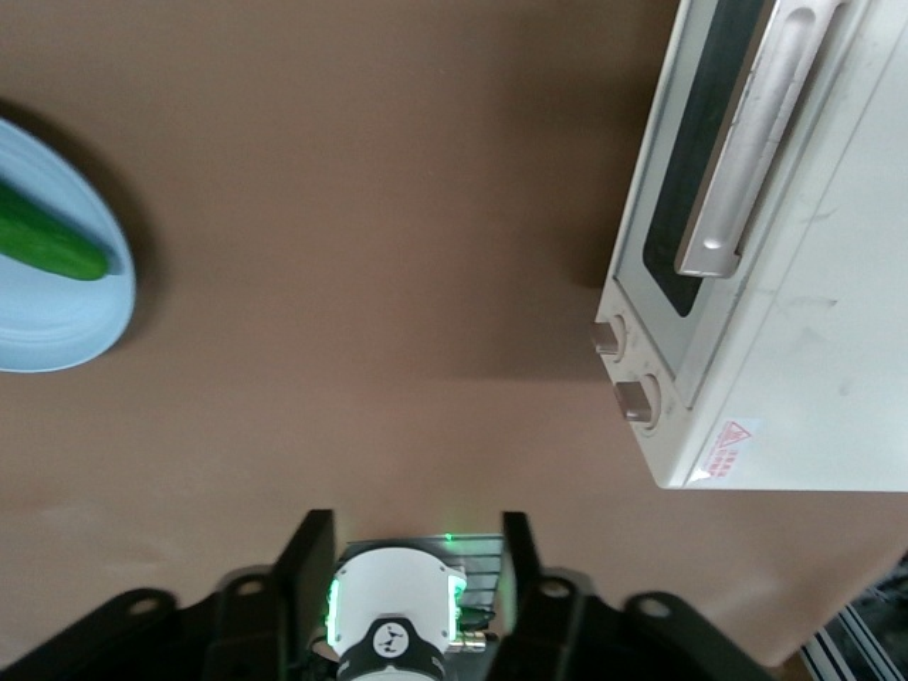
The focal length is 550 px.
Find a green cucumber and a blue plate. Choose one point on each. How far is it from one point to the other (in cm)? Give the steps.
Green cucumber: pixel (36, 240), depth ~ 38.8 cm
Blue plate: pixel (58, 319), depth ~ 46.0 cm
Gap in the image plane ~ 6.6 cm
Depth gap = 46.0 - 38.8 = 7.2 cm
Distance = sqrt(gap in the image plane**2 + depth gap**2) = sqrt(6.6**2 + 7.2**2) = 9.8 cm
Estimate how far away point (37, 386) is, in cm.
50.7
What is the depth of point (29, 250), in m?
0.39
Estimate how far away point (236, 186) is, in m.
0.42
